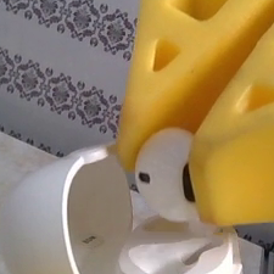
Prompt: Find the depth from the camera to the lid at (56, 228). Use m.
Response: Approximately 0.069 metres.

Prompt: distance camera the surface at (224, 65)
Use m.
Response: Approximately 0.081 metres.

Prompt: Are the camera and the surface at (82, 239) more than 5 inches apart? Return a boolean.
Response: False

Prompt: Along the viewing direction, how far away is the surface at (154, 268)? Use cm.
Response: Approximately 7.3 centimetres.

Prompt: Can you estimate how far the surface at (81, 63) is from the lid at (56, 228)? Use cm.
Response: Approximately 74.9 centimetres.

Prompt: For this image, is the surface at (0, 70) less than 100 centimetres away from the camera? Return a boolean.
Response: True

